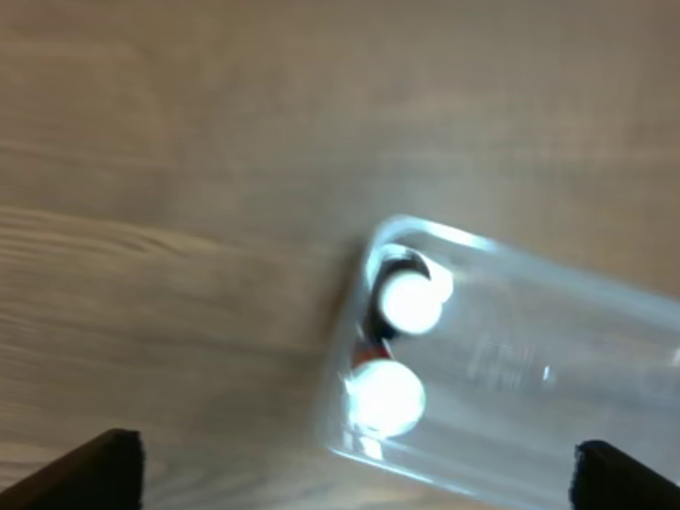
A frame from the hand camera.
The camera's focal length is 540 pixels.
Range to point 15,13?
37.5 centimeters
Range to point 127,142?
37.5 centimeters
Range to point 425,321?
26.3 centimeters
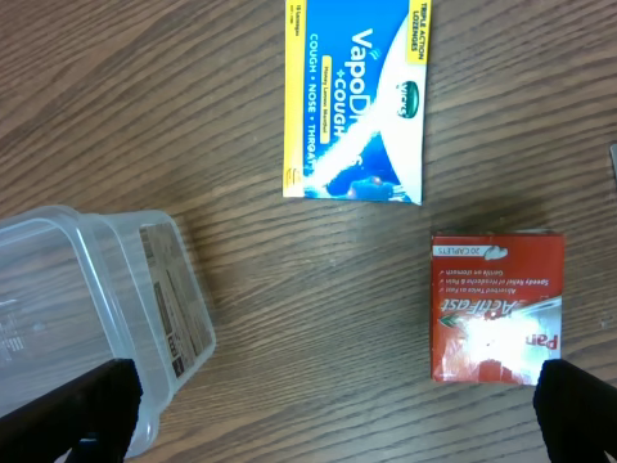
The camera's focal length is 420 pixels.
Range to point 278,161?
27.7 centimeters
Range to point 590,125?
22.8 centimeters
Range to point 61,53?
30.5 centimeters
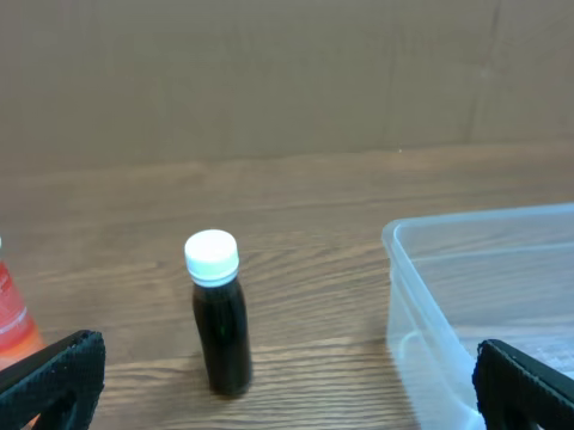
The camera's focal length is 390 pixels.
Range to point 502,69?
58.6 centimeters
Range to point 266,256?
39.5 centimeters
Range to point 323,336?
30.5 centimeters
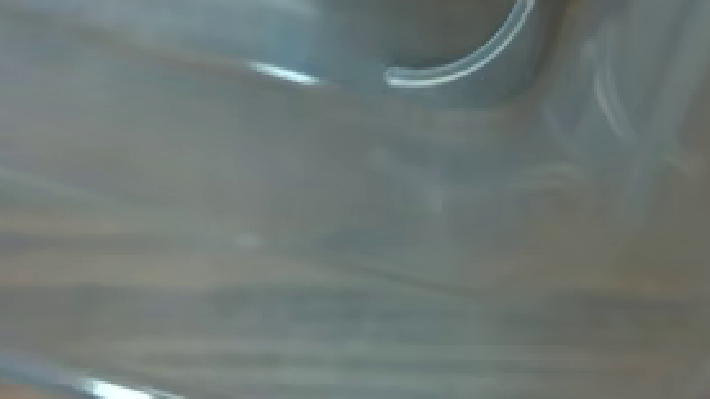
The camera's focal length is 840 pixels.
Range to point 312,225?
17.7 centimeters
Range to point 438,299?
18.0 centimeters
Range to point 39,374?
19.6 centimeters
